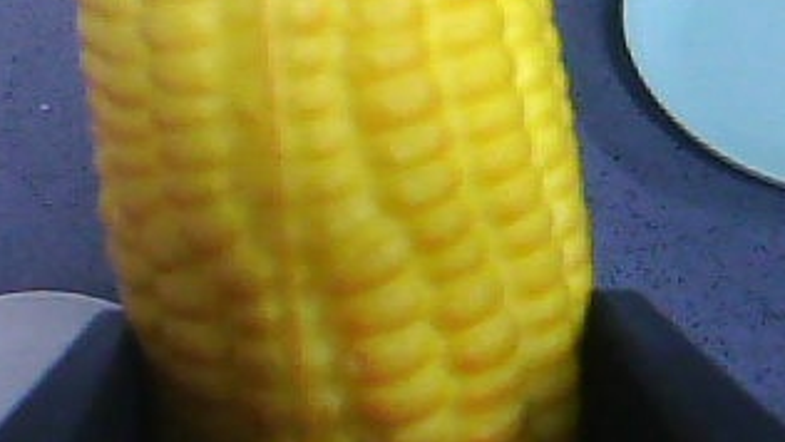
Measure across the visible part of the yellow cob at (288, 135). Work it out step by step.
Physical size ≈ 4.1 cm
Endpoints: (99, 161), (567, 99)
Apparent size = sqrt((567 - 99)^2 + (161 - 99)^2) = 472 px
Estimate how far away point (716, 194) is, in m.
0.54
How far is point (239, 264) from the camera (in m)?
0.10
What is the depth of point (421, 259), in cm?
9.7
